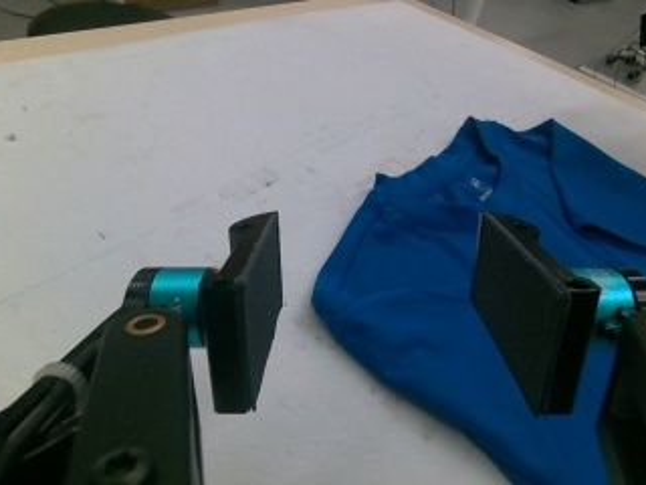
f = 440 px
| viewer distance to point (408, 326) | 196mm |
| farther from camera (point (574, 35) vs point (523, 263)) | Point (574, 35) |
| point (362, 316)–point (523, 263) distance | 116mm |
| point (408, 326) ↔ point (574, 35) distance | 3513mm |
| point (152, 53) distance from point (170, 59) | 17mm |
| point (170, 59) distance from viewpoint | 370mm |
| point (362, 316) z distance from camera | 195mm |
